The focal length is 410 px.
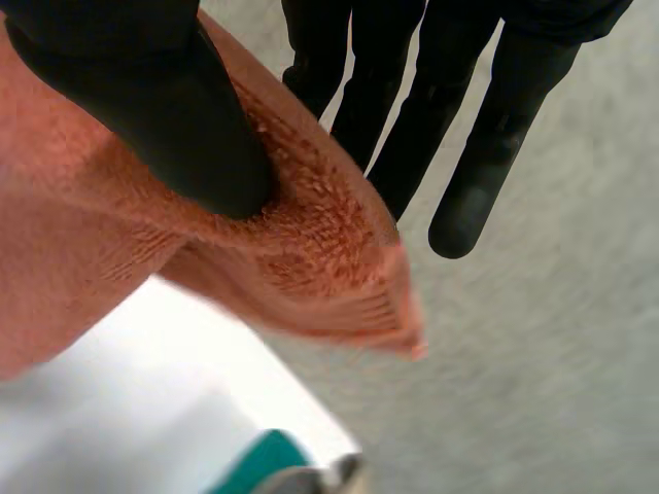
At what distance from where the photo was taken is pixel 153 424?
16.08 inches

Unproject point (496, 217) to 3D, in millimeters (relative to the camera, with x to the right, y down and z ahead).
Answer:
(249, -38, 591)

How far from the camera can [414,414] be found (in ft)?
2.247

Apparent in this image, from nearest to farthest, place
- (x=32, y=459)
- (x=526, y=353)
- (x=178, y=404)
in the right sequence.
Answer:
(x=32, y=459)
(x=178, y=404)
(x=526, y=353)

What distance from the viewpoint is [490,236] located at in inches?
23.52

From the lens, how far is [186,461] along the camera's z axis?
0.407 meters

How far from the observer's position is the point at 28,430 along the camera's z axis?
1.064 ft

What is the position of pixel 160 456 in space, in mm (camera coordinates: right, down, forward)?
(-160, 206, 388)

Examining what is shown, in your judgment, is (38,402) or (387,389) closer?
(38,402)

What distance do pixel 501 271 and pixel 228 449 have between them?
445mm

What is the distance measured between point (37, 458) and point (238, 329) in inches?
14.07

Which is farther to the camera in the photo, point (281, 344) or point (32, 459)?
point (281, 344)

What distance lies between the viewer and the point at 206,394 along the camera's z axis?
0.495m

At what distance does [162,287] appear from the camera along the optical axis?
0.591 metres

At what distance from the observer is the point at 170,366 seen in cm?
48.3

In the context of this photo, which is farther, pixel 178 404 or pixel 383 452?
pixel 383 452

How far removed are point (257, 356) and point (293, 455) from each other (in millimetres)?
212

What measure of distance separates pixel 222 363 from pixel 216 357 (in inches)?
0.49

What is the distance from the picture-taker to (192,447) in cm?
42.3

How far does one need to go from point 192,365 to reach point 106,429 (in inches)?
5.81

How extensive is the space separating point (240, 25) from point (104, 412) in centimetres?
57.8

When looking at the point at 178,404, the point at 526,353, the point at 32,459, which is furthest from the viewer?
the point at 526,353

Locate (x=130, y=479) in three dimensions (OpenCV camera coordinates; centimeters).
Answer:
(-17.2, 20.7, 35.3)
